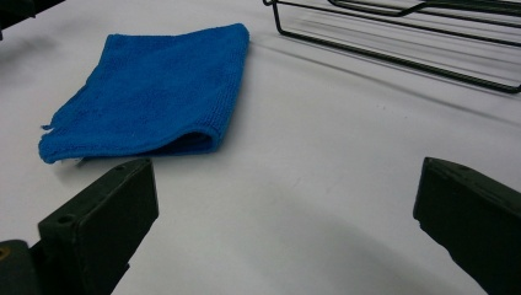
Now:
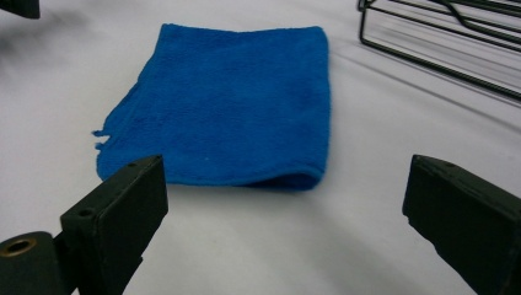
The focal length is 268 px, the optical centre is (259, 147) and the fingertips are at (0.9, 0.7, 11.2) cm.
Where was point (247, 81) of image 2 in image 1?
[176, 73]
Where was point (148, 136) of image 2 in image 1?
[88, 124]
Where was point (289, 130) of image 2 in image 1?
[201, 105]
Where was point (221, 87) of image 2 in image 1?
[154, 80]
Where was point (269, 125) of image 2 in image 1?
[187, 104]
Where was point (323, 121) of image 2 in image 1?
[226, 93]
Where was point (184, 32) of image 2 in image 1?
[128, 40]
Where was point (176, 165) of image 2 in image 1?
[105, 141]
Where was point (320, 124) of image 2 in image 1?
[222, 96]
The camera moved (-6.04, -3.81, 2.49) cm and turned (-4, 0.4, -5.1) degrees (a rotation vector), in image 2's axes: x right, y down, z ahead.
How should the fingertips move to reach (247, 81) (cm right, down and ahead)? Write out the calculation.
In image 1: (176, 73)
Lens distortion: small
Corrected for the turn = (176, 73) rotated by (4, -0.4, 5.1) degrees = (180, 45)
Parallax in x = 180 − 247 = -67 px
Pixels from centre = 180 − 259 = -79 px
Depth = (focal length × move right − pixels from centre × move ahead) / parallax = (268 × (-6.04) − (-79) × 2.49) / (-67) = (-1618.72 − (-196.71)) / (-67) = -1422.01 / (-67) = 21.2 cm
Right of the camera = (x − centre x) × depth / focal length = (247 − 259) × 21.2 / 268 = -0.9 cm
Down from the camera = (y − centre y) × depth / focal length = (81 − 147) × 21.2 / 268 = -5.2 cm
Offset = (right, down, depth) − fingertips = (-0.9, -5.2, 21.2) − (0.9, 0.7, 11.2) = (-1.8, -5.9, 10.0) cm
Between the fingers? no
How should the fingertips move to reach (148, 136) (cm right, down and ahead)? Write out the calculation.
In image 1: (88, 124)
Lens distortion: small
Corrected for the turn = (88, 124) rotated by (4, -0.4, 5.1) degrees = (87, 89)
Parallax in x = 87 − 148 = -61 px
Pixels from centre = 87 − 259 = -172 px
Depth = (focal length × move right − pixels from centre × move ahead) / parallax = (268 × (-6.04) − (-172) × 2.49) / (-61) = (-1618.72 − (-428.28)) / (-61) = -1190.44 / (-61) = 19.5 cm
Right of the camera = (x − centre x) × depth / focal length = (148 − 259) × 19.5 / 268 = -8.1 cm
Down from the camera = (y − centre y) × depth / focal length = (136 − 147) × 19.5 / 268 = -0.8 cm
Offset = (right, down, depth) − fingertips = (-8.1, -0.8, 19.5) − (0.9, 0.7, 11.2) = (-9.0, -1.5, 8.3) cm
Between the fingers? no
